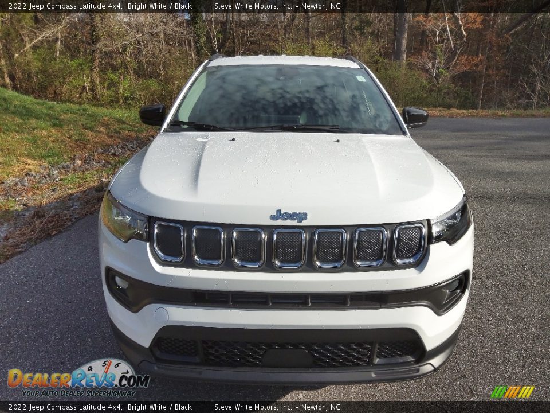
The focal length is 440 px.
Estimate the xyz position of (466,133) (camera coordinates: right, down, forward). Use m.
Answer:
(5.01, -1.90, 11.55)

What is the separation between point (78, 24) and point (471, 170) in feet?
45.8

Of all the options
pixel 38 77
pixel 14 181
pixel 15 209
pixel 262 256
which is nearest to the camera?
pixel 262 256

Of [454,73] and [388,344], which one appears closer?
[388,344]

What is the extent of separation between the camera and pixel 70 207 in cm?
518

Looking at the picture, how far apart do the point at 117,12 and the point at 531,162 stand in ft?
45.9

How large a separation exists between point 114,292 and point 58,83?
1518cm

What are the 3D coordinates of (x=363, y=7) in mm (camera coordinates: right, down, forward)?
(6263, -14047, 31172)

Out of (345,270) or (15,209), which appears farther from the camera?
(15,209)

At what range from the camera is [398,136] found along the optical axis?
3.04m

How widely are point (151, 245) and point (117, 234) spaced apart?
220 millimetres

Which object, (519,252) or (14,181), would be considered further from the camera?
(14,181)

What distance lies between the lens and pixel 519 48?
33.3 meters

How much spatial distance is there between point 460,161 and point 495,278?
493 centimetres

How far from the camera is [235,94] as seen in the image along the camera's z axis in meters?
3.43

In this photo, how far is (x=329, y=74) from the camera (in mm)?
3707

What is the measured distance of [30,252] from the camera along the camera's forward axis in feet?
13.4

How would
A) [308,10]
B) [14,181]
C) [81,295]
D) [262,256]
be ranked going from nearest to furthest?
1. [262,256]
2. [81,295]
3. [14,181]
4. [308,10]

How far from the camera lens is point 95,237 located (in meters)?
4.40

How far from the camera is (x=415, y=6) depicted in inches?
1204

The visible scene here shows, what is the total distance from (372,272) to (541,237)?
3473 mm

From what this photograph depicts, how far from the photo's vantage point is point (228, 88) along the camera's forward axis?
3.52 m

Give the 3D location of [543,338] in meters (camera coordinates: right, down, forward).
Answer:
(1.75, 0.86, 2.87)
